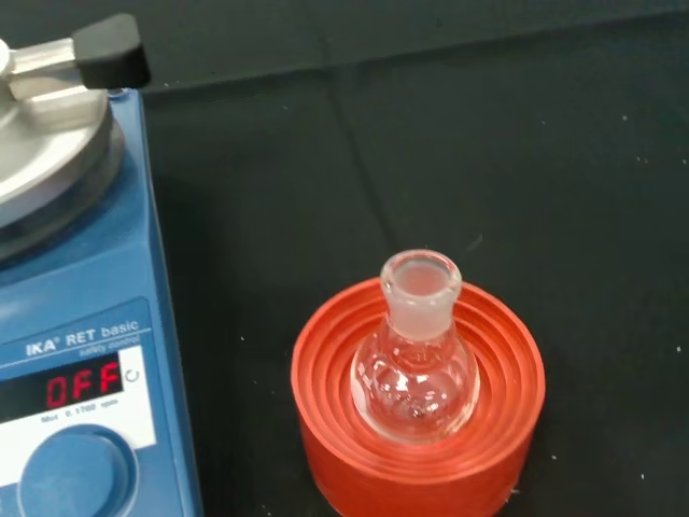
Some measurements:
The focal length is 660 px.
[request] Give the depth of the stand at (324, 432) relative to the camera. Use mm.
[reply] 233 mm
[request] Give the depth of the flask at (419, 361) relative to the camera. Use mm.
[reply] 230 mm
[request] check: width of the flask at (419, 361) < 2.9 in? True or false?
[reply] true
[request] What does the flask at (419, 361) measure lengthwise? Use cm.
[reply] 7.1 cm
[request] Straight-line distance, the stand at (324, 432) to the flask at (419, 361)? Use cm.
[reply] 4.2 cm
